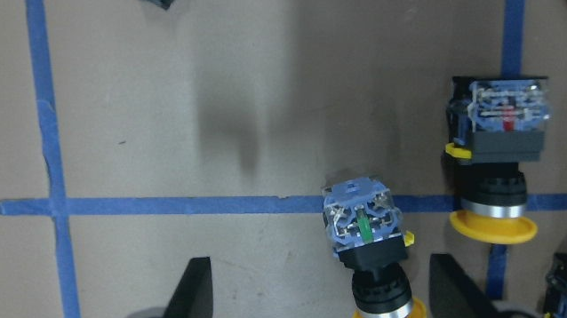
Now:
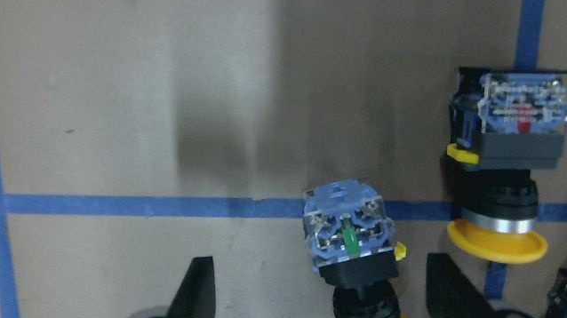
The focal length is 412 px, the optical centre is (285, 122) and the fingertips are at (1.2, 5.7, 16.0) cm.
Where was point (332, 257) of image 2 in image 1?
[349, 243]
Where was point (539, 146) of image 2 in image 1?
[523, 141]
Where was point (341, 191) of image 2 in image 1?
[355, 187]
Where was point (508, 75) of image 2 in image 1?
[492, 82]
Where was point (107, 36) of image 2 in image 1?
[152, 62]
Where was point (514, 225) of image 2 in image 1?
[506, 210]
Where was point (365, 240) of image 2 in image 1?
[377, 227]
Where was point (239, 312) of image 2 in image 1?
[269, 298]
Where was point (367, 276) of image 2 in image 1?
[380, 259]
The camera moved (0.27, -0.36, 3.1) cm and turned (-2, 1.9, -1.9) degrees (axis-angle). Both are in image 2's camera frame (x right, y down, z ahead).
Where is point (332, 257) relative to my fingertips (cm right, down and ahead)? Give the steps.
In image 1: (349, 243)
Lens distortion: small
With the camera's turn undone = (349, 243) rotated by (2, -1.9, 1.9) degrees = (331, 229)
Parallax in y = 229 - 257 = -28 px
Pixels from centre = 229 - 122 = 107 px
Depth = (focal length * move down - pixels from centre * move ahead) / parallax = (412 * (-0.36) - 107 * 3.1) / (-28) = (-148.32 - 331.7) / (-28) = -480.02 / (-28) = 17.1 cm
Right of the camera = (x - centre x) * depth / focal length = (332 - 285) * 17.1 / 412 = 2.0 cm
Down from the camera = (y - centre y) * depth / focal length = (257 - 122) * 17.1 / 412 = 5.6 cm
Offset = (right, down, depth) - fingertips = (2.0, 5.6, 17.1) - (1.2, 5.7, 16.0) = (0.8, -0.1, 1.1) cm
Between the fingers? maybe
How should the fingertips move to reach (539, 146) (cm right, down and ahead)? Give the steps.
In image 1: (523, 141)
Lens distortion: small
With the camera's turn undone = (523, 141) rotated by (2, -1.9, 1.9) degrees = (504, 134)
Parallax in x = 504 - 539 = -35 px
Pixels from centre = 504 - 285 = 219 px
Depth = (focal length * move right - pixels from centre * move ahead) / parallax = (412 * 0.27 - 219 * 3.1) / (-35) = (111.24 - 678.9) / (-35) = -567.66 / (-35) = 16.2 cm
Right of the camera = (x - centre x) * depth / focal length = (539 - 285) * 16.2 / 412 = 10.0 cm
Down from the camera = (y - centre y) * depth / focal length = (146 - 122) * 16.2 / 412 = 0.9 cm
Offset = (right, down, depth) - fingertips = (10.0, 0.9, 16.2) - (1.2, 5.7, 16.0) = (8.8, -4.8, 0.2) cm
Between the fingers? no
